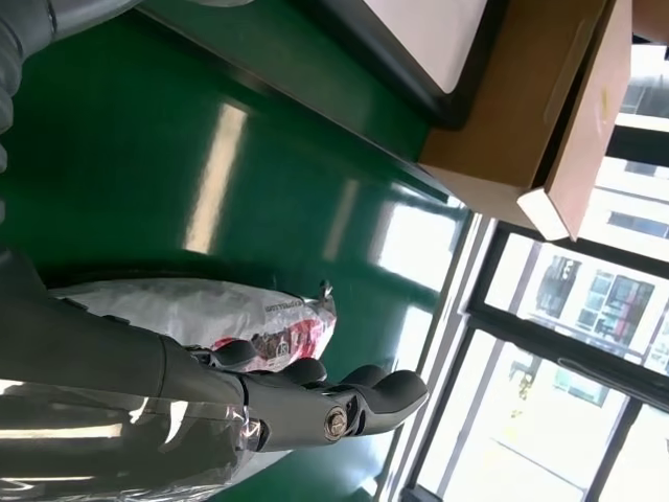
Prompt: What's the difference between how far the surface at (499, 430) is and how far the surface at (28, 86) is from the camera? (Unit: meters) Answer in a sentence.
Response: It's 2.60 m farther away.

Prompt: Which of these two is further from the camera: the surface at (218, 92), the surface at (560, 462)? Answer in a sentence.
Response: My answer is the surface at (560, 462).

Prompt: How far is the surface at (524, 430) from me, looking through this camera? (Unit: meters) Tell me briefly.
Response: Looks like 2.71 m.

Prompt: the surface at (575, 302) vs the surface at (81, 270), which is further away
Tell me briefly.
Response: Farther: the surface at (575, 302)

Prompt: Estimate how far the surface at (28, 86) lies from the surface at (499, 430) in the physical scene. (Unit: meters) Tell me briefly.
Response: About 3.07 m.

Prompt: Quick check: how far is the surface at (560, 462) from the surface at (524, 430)? (Unit: meters) Answer in a sentence.
Response: That's roughly 0.24 m.

